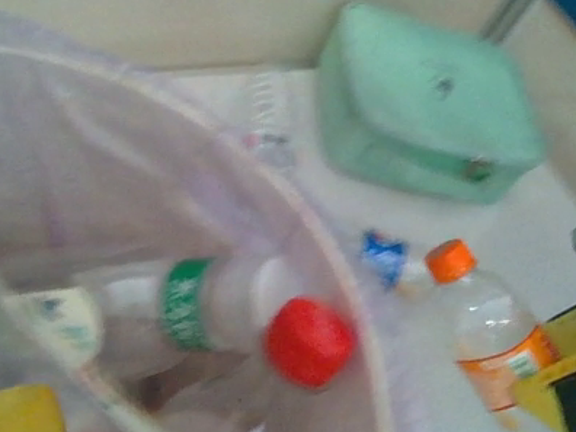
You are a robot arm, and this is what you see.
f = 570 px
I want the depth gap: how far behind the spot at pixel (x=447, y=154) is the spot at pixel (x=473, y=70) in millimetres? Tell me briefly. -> The gap is 94 mm.
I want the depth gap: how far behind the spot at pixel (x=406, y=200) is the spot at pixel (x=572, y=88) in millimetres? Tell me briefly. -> The gap is 145 mm.
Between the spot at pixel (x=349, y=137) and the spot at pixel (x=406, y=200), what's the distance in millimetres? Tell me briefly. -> About 109 mm, straight-line.
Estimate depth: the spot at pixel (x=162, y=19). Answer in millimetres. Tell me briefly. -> Looks like 626 mm.
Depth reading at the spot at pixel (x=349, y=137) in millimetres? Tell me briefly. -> About 628 mm.
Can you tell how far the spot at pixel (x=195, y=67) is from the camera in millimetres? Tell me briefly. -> Around 707 mm.
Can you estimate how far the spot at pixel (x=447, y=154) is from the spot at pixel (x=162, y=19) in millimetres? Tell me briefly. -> About 346 mm, straight-line.
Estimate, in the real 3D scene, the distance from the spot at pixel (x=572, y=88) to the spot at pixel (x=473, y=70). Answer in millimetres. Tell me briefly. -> Estimated: 209 mm.
